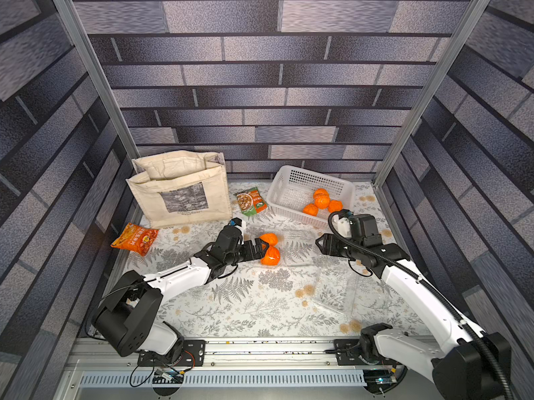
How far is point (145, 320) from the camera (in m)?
0.439
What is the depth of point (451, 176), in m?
0.812
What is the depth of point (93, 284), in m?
0.863
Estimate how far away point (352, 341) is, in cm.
77.2
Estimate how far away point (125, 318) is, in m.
0.447
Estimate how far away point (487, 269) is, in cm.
69.1
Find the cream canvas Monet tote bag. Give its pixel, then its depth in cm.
(172, 188), 87.2 cm
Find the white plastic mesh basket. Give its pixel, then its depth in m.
(291, 189), 1.193 m
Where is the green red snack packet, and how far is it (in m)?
(250, 201), 1.125 m
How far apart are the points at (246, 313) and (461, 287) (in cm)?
70.3
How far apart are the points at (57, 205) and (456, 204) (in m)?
1.234
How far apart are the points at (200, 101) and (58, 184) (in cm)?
56.3
